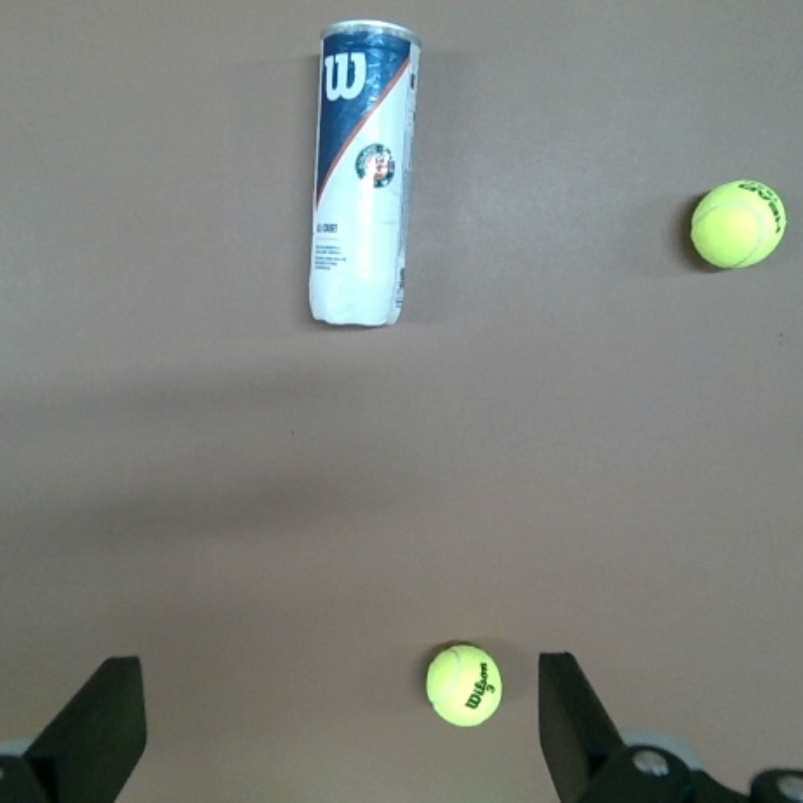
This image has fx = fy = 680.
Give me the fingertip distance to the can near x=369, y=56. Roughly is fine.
Approximately 17 inches
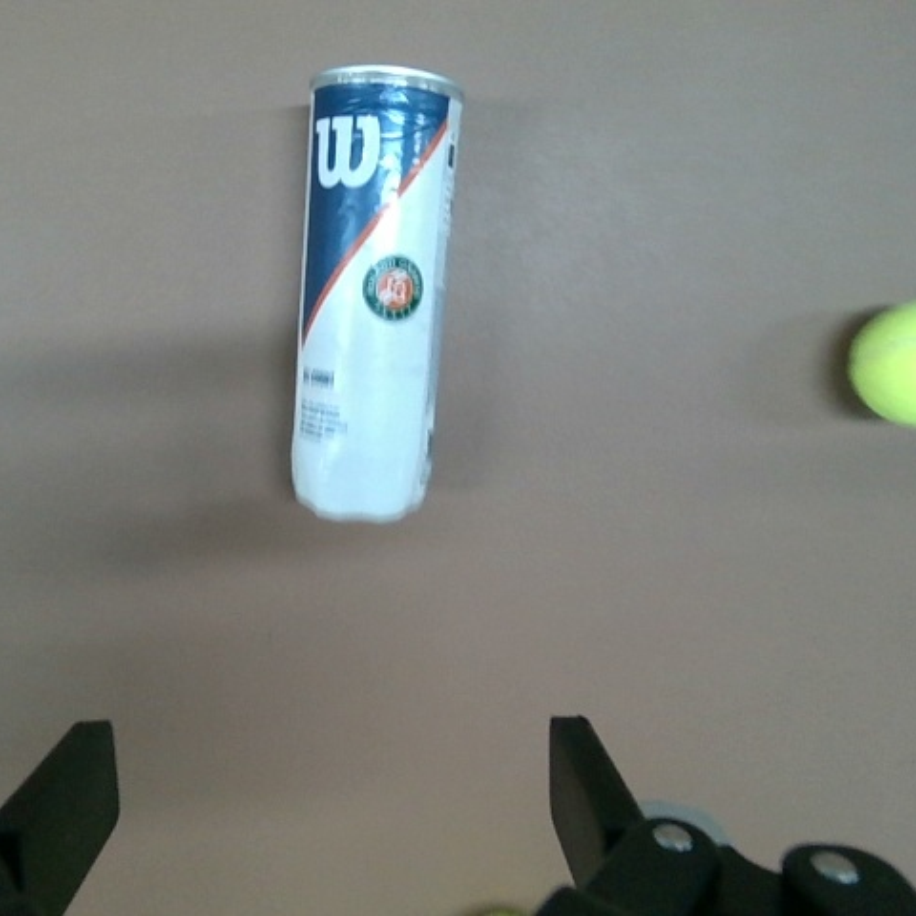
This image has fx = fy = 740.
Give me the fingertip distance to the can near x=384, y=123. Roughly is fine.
Approximately 10 inches
